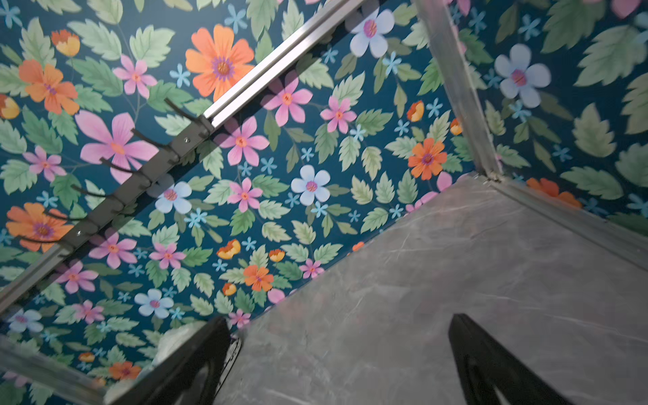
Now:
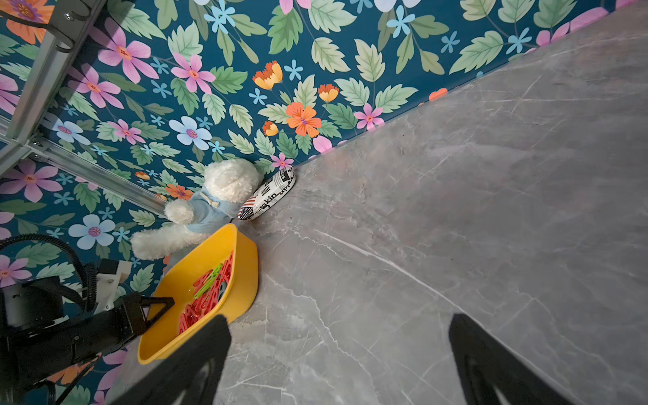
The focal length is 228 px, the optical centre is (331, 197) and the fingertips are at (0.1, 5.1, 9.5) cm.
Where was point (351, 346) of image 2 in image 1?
out of view
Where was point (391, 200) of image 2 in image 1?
[326, 343]
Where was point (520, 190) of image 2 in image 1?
[405, 319]
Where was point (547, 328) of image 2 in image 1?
out of view
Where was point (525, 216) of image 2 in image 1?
[409, 340]
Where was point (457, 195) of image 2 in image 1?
[369, 330]
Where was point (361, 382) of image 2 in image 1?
out of view
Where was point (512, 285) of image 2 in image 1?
out of view
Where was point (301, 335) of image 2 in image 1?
out of view
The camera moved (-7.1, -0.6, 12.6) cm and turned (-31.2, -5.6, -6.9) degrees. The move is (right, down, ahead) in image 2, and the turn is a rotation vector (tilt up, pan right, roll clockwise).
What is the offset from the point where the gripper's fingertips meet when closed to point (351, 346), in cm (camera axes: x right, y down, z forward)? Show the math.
In image 1: out of view, so can't triangulate
Depth by eye ≈ 26.9 cm
Right of the camera ≈ 2.3 cm
Down from the camera ≈ 16.4 cm
Offset = (right, down, depth) - fingertips = (2.3, 16.4, 26.9) - (0.1, 5.1, 9.5) = (2.2, 11.3, 17.4) cm
Is that point where the fingertips would close? no
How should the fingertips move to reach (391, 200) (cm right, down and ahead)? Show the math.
In image 1: (326, 343)
Lens distortion: small
Without the rotation = (326, 343) rotated by (31.2, 5.6, 6.9) degrees = (340, 203)
Disparity in x = 340 - 391 = -51 px
Pixels from centre = 340 - 331 = 9 px
Depth = (focal length * move right - pixels from centre * move ahead) / disparity = (228 * (-7.1) - 9 * 12.6) / (-51) = (-1618.8 - 113.4) / (-51) = -1732.2 / (-51) = 34.0 cm
Right of the camera = (x - centre x) * depth / focal length = (391 - 331) * 34.0 / 228 = 8.9 cm
Down from the camera = (y - centre y) * depth / focal length = (200 - 197) * 34.0 / 228 = 0.4 cm
Offset = (right, down, depth) - fingertips = (8.9, 0.4, 34.0) - (0.1, 5.1, 9.5) = (8.8, -4.7, 24.5) cm
Is that point where the fingertips would close? no
